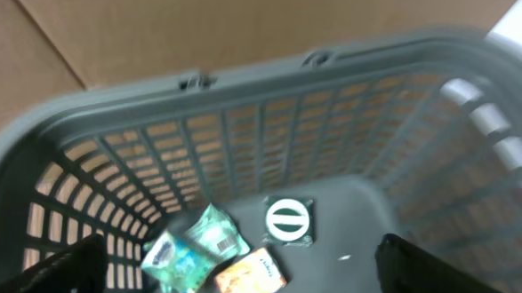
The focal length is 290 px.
The distance separating the teal packet at pixel (175,264) from the fingertips is 277 mm.
The distance separating the printed barcode at pixel (228,241) from the fingertips is 304 mm.
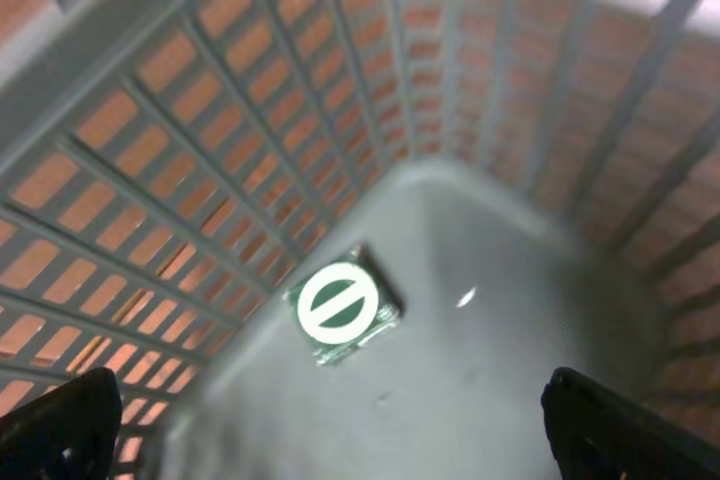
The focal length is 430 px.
The distance separating the green packet at pixel (344,306) from the fingertips is 216 mm.
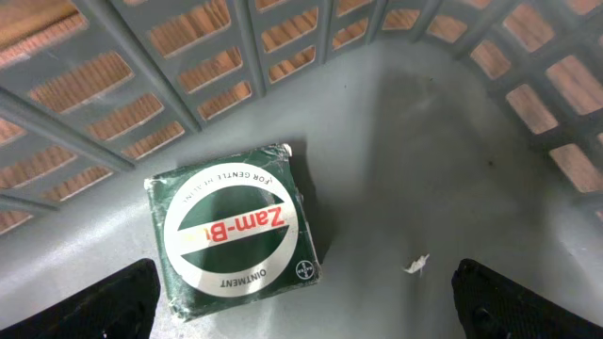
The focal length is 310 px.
The distance separating the green packet at pixel (237,254) from the fingertips is 41 mm.
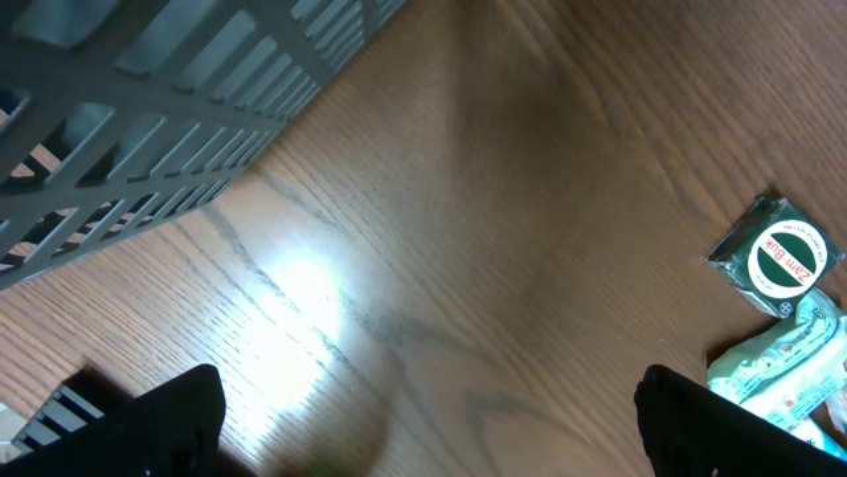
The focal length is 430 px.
The distance separating the green Zam-Buk box at pixel (774,253) from the fingertips is 317 mm.
